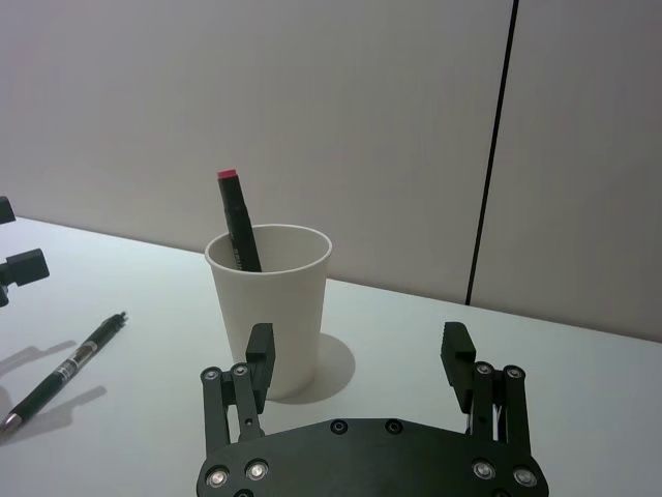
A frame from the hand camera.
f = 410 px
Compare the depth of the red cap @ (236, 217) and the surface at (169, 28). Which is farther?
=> The surface at (169, 28) is further.
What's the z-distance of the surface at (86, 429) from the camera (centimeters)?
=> The camera is 27.4 cm from the surface at (86, 429).
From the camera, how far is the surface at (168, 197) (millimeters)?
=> About 533 mm.
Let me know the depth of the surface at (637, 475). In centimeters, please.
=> It's roughly 25.0 cm from the lens.
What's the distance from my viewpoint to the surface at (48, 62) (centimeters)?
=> I'd say 51.5 cm.
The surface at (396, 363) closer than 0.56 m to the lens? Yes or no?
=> Yes
